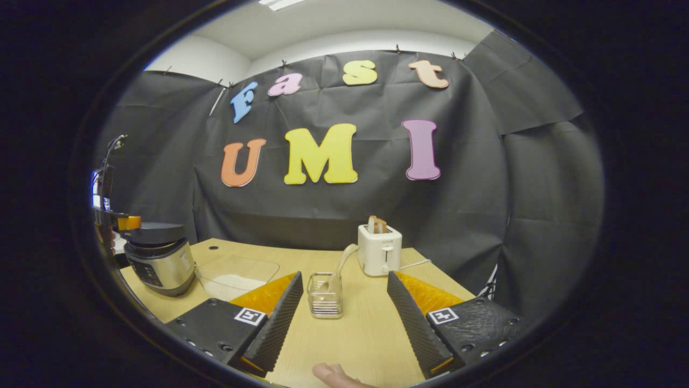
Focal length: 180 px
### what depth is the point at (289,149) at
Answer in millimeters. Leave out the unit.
779

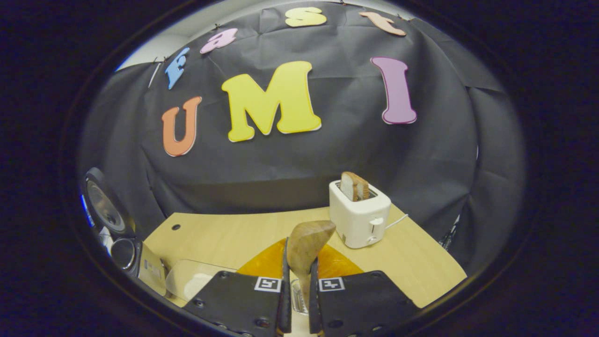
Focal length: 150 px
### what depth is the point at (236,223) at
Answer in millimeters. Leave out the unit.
555

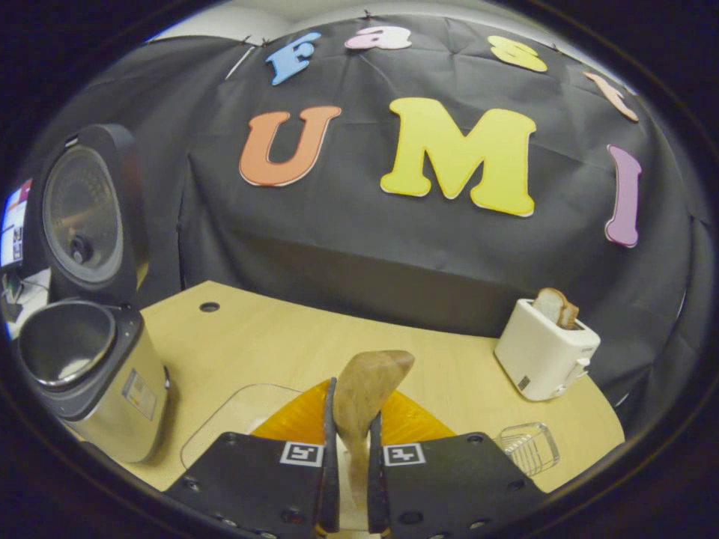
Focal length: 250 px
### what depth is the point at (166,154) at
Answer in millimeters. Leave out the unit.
635

